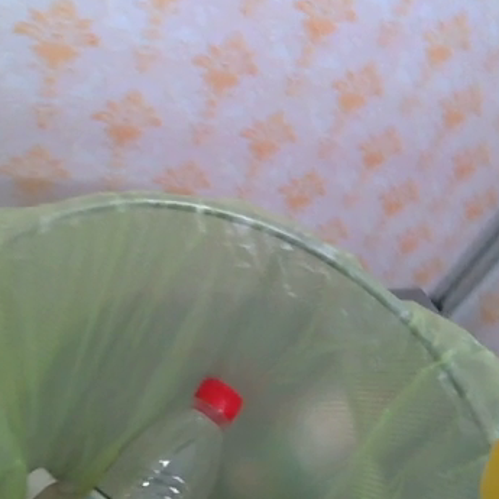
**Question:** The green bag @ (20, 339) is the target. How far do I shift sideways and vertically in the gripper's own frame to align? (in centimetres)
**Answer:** left: 9.5 centimeters and down: 9.9 centimeters

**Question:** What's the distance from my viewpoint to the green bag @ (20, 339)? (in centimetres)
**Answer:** 30.0 centimeters

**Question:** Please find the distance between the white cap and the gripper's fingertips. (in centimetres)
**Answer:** 36.4 centimeters

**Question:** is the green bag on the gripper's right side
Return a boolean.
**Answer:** false

